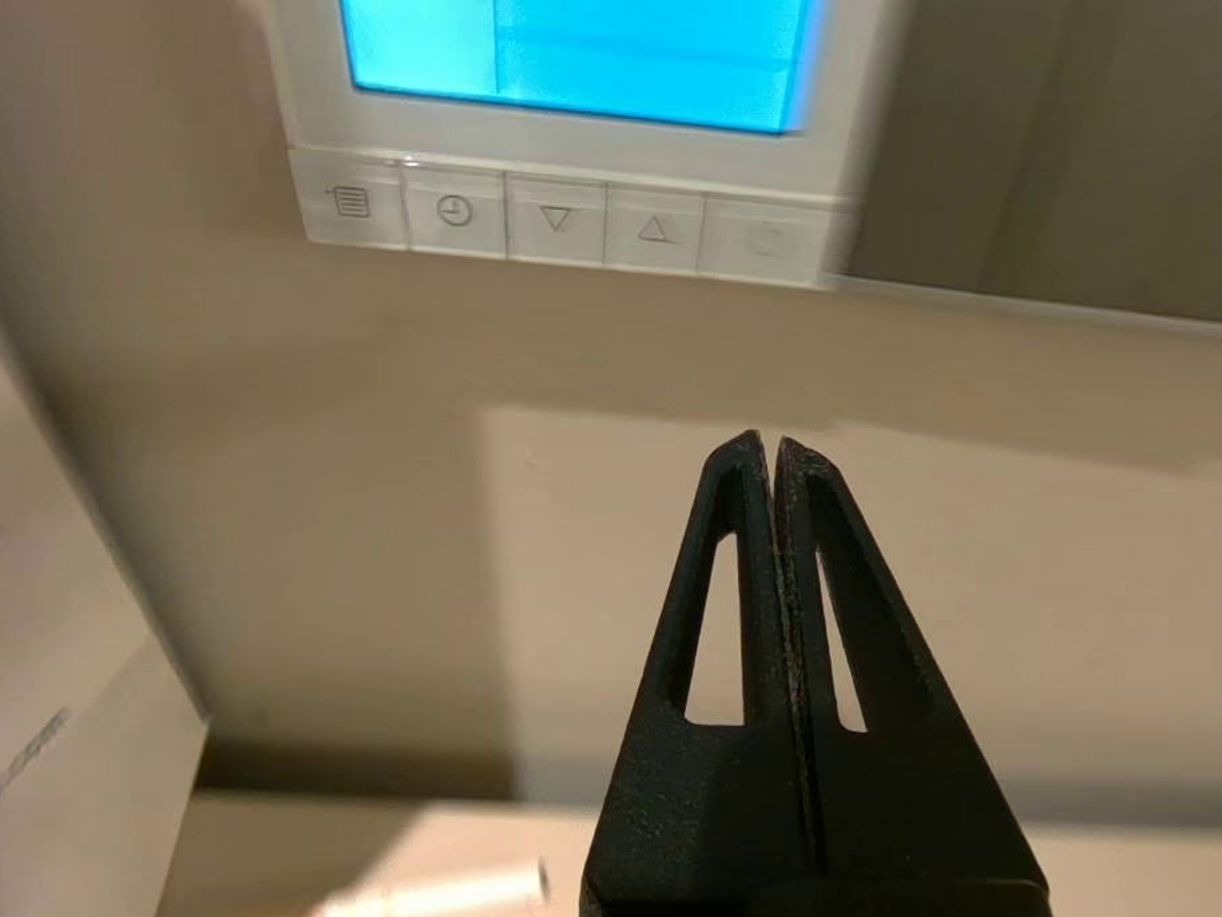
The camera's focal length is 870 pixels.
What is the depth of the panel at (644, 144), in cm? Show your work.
Real size ≈ 8.6 cm
Opposite edges: (290, 144), (869, 144)
Size in pixels = 869 - 290 = 579 px
Depth = focal length × real size / size in pixels = 870 × 8.6 / 579 = 12.9 cm
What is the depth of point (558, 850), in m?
0.24
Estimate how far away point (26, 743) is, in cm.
18.5
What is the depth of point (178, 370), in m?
0.18
